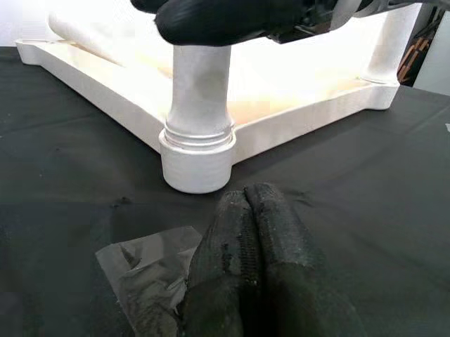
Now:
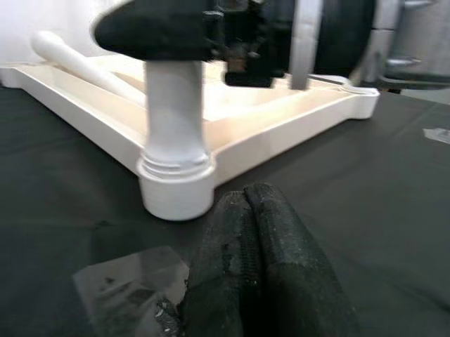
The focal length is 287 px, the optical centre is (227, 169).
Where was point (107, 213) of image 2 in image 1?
[126, 191]
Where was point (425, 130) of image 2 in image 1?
[447, 125]
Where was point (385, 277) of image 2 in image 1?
[416, 268]
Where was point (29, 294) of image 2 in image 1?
[50, 269]
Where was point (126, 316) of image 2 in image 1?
[152, 295]
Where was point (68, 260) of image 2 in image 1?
[89, 237]
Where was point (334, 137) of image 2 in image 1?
[353, 127]
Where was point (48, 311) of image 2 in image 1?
[72, 287]
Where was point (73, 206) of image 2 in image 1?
[91, 184]
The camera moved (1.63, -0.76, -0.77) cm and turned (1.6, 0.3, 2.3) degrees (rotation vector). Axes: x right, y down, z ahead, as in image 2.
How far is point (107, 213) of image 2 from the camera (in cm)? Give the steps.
Match in image 1: (126, 191)
Lens distortion: small
Without the rotation = (126, 191) rotated by (-1.6, -0.3, -2.3) degrees = (125, 203)
Disparity in x = 125 - 107 = 18 px
Pixels from centre = 125 - 227 = -102 px
Depth = (focal length × move right - pixels from centre × move ahead) / disparity = (287 × 1.63 - (-102) × (-0.77)) / 18 = (467.81 - 78.54) / 18 = 389.27 / 18 = 21.6 cm
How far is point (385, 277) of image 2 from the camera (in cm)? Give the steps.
Match in image 1: (416, 268)
Lens distortion: small
Without the rotation = (416, 268) rotated by (-1.6, -0.3, -2.3) degrees = (420, 269)
Disparity in x = 420 - 385 = 35 px
Pixels from centre = 420 - 227 = 193 px
Depth = (focal length × move right - pixels from centre × move ahead) / disparity = (287 × 1.63 - 193 × (-0.77)) / 35 = (467.81 - (-148.61)) / 35 = 616.42 / 35 = 17.6 cm
